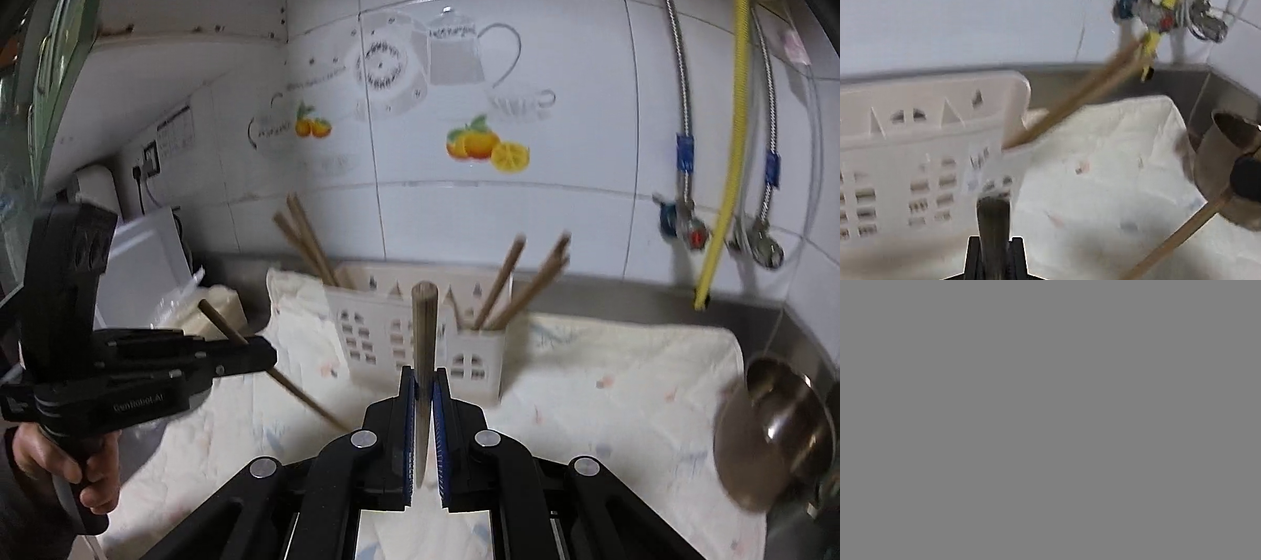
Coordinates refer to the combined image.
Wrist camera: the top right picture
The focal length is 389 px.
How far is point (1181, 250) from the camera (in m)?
0.389
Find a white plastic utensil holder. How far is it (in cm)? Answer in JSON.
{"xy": [905, 173], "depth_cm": 26.0}
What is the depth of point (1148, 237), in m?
0.400
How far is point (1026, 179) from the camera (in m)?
0.446
